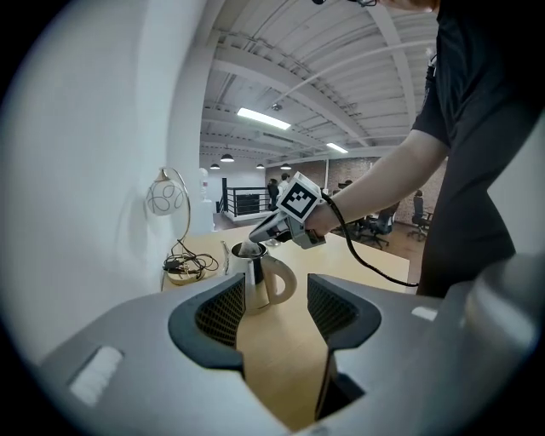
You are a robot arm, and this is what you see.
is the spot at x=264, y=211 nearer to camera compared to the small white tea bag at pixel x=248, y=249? no
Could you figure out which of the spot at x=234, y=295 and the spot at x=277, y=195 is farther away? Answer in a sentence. The spot at x=277, y=195 is more distant.
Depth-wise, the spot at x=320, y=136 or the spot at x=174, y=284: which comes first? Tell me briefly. The spot at x=174, y=284.
